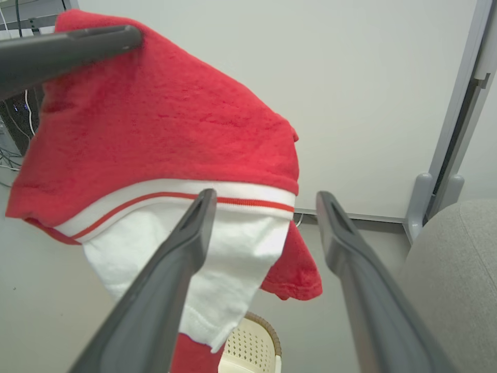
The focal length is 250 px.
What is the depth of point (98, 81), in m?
0.118
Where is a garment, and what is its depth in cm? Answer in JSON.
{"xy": [158, 131], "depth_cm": 12.9}
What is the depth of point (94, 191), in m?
0.129
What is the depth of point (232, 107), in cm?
13.4
